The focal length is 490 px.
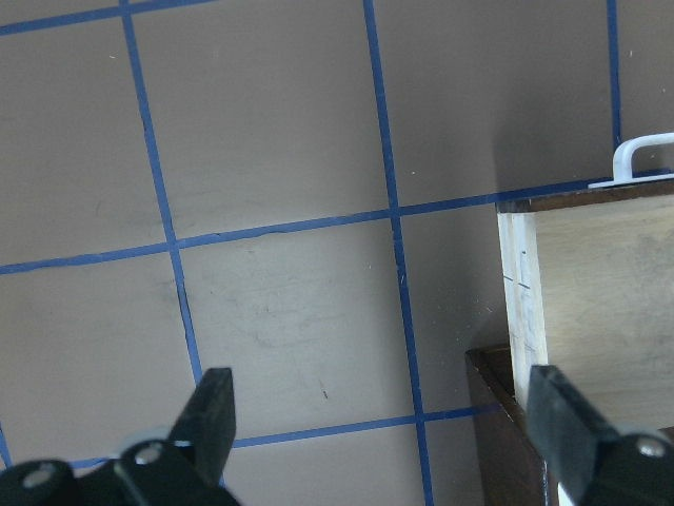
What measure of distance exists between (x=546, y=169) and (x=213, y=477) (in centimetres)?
48.5

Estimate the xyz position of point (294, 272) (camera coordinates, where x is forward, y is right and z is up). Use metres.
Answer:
(0.529, -0.055, -0.022)

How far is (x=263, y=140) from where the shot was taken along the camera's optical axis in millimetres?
507

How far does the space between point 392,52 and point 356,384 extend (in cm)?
35.4

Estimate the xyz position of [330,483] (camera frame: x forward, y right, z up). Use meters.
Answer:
(0.567, -0.018, -0.267)

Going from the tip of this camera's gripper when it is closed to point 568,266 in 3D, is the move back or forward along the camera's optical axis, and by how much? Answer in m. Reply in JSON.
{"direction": "forward", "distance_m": 0.252}

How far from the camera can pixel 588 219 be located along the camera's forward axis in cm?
40.8

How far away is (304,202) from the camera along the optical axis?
518mm

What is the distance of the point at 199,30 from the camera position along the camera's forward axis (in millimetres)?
490

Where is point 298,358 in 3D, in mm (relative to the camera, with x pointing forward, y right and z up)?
(544, -52, -118)

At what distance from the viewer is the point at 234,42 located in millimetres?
492

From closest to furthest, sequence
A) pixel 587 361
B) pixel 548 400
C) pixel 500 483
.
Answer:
pixel 548 400 < pixel 587 361 < pixel 500 483

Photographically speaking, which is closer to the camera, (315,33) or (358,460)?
(315,33)

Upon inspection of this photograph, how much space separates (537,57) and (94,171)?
1.538ft

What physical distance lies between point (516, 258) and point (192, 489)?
34.2cm

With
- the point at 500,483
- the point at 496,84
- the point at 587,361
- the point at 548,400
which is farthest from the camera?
the point at 496,84

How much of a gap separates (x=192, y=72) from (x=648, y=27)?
46.2 centimetres

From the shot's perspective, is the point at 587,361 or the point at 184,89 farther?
the point at 184,89

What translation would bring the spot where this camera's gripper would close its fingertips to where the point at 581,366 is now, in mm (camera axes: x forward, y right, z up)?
(258, 189, -59)

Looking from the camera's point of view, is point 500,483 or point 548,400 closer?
point 548,400

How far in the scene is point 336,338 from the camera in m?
0.541

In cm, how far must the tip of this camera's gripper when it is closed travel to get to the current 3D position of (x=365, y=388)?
40.7

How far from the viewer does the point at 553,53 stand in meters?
0.497

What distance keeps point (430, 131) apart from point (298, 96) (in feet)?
0.457

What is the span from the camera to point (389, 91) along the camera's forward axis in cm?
50.1

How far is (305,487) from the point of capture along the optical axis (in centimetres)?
56.8

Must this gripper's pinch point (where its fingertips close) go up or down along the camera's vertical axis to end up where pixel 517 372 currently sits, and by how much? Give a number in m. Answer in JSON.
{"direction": "down", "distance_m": 0.063}
